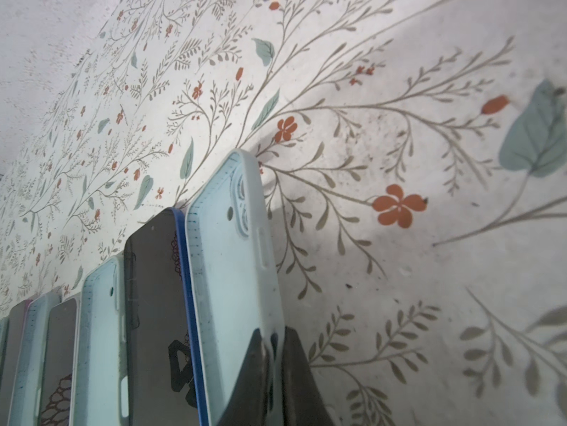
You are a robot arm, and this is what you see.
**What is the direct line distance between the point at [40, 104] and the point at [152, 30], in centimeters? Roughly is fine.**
45 cm

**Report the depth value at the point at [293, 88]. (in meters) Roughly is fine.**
0.15 m

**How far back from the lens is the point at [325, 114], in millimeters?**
130 mm

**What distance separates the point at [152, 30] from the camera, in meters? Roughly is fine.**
0.27 m

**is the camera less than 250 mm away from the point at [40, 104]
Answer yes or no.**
No

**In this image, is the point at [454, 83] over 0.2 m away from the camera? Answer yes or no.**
No

